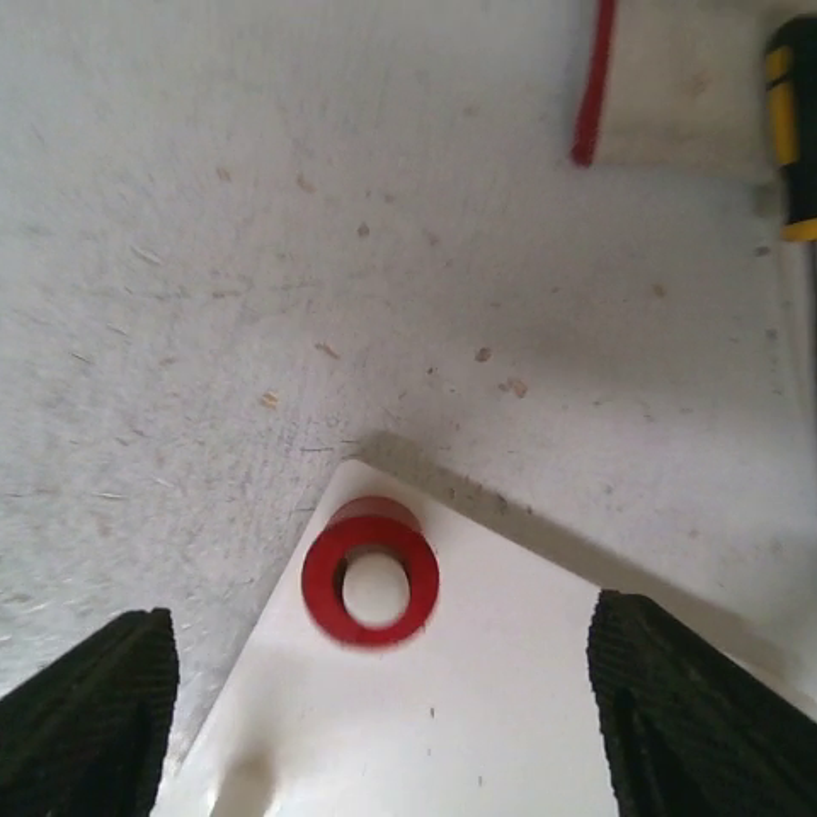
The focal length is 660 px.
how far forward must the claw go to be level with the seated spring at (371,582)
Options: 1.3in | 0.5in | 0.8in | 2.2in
1.3in
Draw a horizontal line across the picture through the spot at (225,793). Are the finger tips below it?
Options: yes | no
no
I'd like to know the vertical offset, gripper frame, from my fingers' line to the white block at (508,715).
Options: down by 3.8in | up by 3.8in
down by 3.8in
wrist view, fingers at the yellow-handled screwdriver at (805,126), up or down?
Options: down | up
up
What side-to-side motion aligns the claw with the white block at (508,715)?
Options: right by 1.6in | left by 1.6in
right by 1.6in
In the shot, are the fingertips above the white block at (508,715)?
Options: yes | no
yes
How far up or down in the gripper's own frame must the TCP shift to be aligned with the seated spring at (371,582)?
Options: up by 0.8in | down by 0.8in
down by 0.8in
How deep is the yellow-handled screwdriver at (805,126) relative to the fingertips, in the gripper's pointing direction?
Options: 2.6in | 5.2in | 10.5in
5.2in
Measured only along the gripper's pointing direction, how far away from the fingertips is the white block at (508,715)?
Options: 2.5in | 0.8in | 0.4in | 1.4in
2.5in
